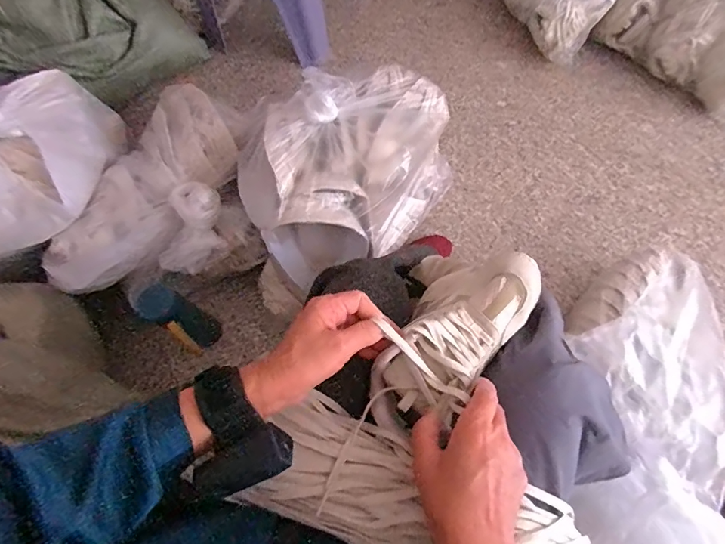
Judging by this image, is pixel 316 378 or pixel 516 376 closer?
pixel 316 378

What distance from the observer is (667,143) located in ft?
3.235

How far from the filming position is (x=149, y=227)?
0.758 meters

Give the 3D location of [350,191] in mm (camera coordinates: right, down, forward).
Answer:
(-18, -137, 717)

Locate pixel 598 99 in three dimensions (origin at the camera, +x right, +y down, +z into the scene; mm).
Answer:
(605, -441, 1047)

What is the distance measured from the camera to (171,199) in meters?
0.758

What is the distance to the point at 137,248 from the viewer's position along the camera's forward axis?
0.760m

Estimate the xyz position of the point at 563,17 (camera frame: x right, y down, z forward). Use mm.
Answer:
(489, -615, 995)

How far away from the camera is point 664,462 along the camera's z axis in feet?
1.800

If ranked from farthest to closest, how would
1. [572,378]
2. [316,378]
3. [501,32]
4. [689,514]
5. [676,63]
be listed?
[501,32] > [676,63] > [689,514] > [572,378] > [316,378]

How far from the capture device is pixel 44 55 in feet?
3.085

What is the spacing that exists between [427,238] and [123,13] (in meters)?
0.801

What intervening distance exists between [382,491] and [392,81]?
0.671m

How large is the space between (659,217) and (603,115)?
30.3 centimetres

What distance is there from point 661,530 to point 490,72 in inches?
40.84

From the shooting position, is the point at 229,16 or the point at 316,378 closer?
the point at 316,378

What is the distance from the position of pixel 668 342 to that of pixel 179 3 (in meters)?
1.307

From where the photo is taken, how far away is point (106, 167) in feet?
2.657

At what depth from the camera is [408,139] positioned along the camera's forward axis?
78.5 cm

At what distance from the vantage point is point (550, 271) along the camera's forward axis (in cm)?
88.9

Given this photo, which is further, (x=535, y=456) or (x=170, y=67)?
(x=170, y=67)

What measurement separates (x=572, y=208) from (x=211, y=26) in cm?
104.1

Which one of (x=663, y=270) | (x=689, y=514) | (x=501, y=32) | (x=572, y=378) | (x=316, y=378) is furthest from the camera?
(x=501, y=32)
